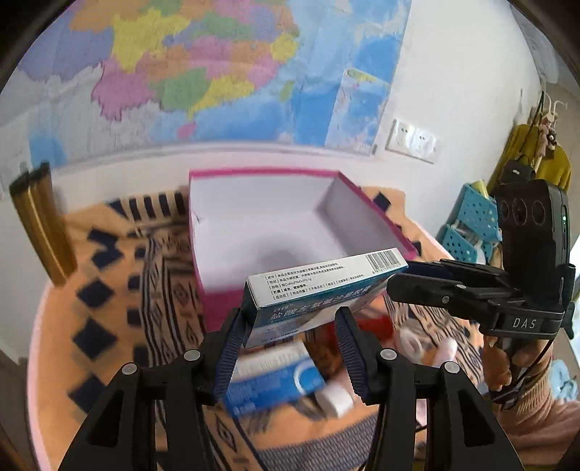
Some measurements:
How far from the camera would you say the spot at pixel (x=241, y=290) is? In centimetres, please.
18.9cm

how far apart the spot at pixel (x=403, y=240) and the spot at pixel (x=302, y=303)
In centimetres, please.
26.7cm

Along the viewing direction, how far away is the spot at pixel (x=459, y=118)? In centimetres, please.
46.6cm

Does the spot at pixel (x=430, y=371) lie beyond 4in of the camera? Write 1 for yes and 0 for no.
0

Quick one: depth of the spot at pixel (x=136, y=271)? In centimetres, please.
28.9cm

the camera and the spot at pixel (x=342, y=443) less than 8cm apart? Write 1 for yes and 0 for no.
0

